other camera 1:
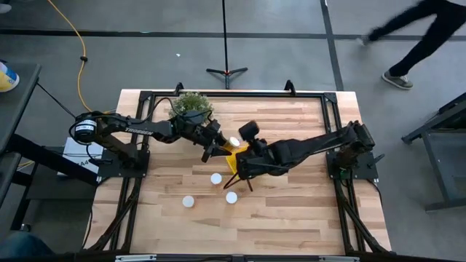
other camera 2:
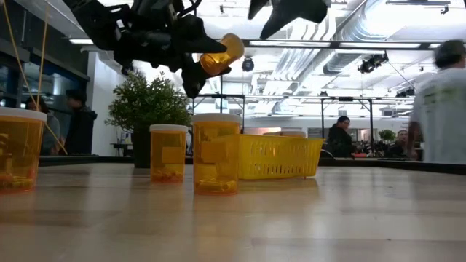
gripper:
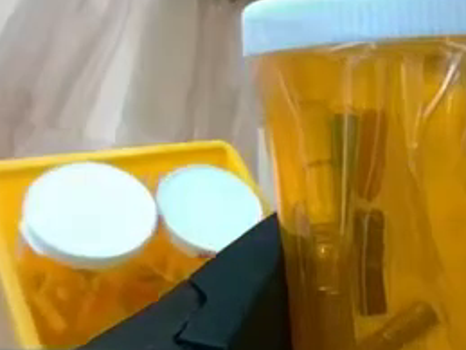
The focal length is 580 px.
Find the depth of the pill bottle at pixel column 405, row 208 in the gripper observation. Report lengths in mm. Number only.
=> 73
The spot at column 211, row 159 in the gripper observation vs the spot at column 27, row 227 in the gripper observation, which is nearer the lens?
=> spot at column 27, row 227 in the gripper observation
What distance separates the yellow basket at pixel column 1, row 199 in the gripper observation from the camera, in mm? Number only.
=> 236
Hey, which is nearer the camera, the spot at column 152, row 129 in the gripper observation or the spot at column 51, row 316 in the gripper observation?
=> spot at column 51, row 316 in the gripper observation
